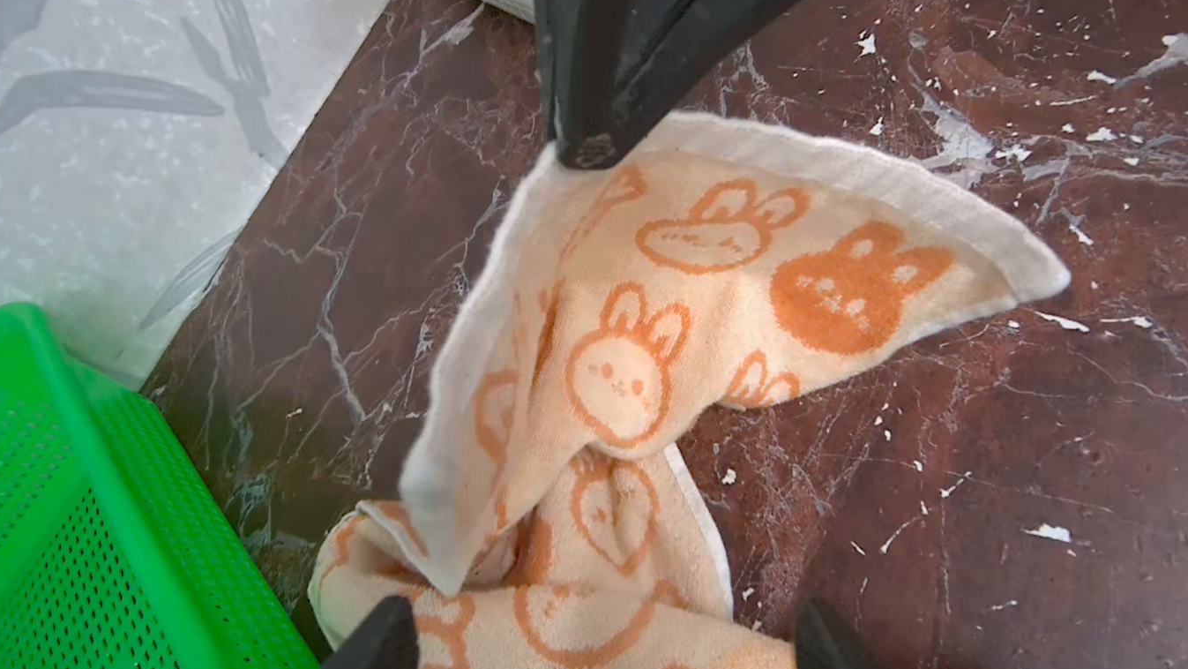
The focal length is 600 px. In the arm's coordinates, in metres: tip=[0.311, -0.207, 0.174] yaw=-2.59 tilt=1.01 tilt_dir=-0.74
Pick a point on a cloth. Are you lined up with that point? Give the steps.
Cloth: at (730, 269)
Where the gripper would land if lowered vertically: (753, 630)
Gap right in the picture ≈ 0.013 m, ignoring height (the point only appears left of the landing spot because of the viewpoint)
Gap up in the picture ≈ 0.106 m
Picture right, in the arm's axes = (cos(yaw), sin(yaw)) = (cos(-2.59), sin(-2.59)) = (-0.852, -0.524)
Picture up, in the arm's axes = (-sin(yaw), cos(yaw)) = (0.524, -0.852)
Move = gap right × picture right + gap up × picture up = 0.013 × (-0.852, -0.524) + 0.106 × (0.524, -0.852) = (0.044, -0.097) m
New position = tip + move = (0.311, -0.207) + (0.044, -0.097) = (0.355, -0.304) m
Length of the move = √(0.044² + (-0.097)²) = 0.107 m
Lined up (within 0.02 m)? 0.107 ≥ 0.02, so no
